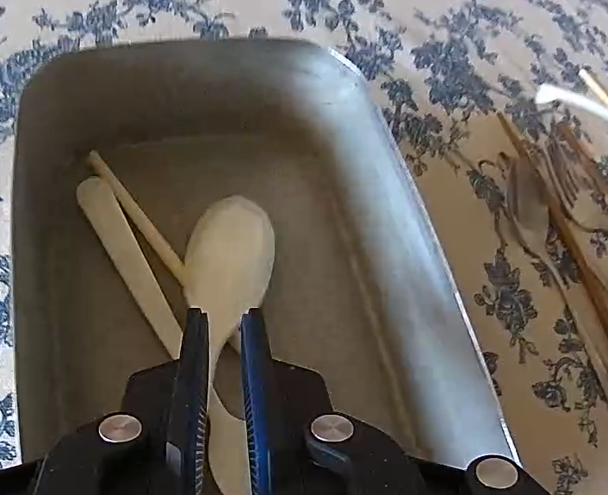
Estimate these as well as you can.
Give the depth of the spot at pixel x=358, y=174 relative to the camera.
A) 20.0 cm B) 12.4 cm
=> A) 20.0 cm
For the spot at pixel x=505, y=164 and the spot at pixel x=38, y=240, which is farther from the camera?
A) the spot at pixel x=38, y=240 B) the spot at pixel x=505, y=164
=> B) the spot at pixel x=505, y=164
Can you tell how far the spot at pixel x=222, y=464 is from the camera?
A) 15.8 cm B) 9.0 cm C) 27.6 cm D) 48.5 cm
=> A) 15.8 cm
Identify whichever of the spot at pixel x=352, y=435 and the spot at pixel x=368, y=203 lies farther from the camera.
A) the spot at pixel x=352, y=435 B) the spot at pixel x=368, y=203
=> B) the spot at pixel x=368, y=203
From this vantage point, how far off is the spot at pixel x=338, y=131?
A) 11.2 cm B) 20.7 cm
=> B) 20.7 cm
The spot at pixel x=368, y=203 to the spot at pixel x=352, y=435, how far?
A) 29.1 cm B) 12.4 cm C) 44.6 cm D) 19.0 cm
=> B) 12.4 cm
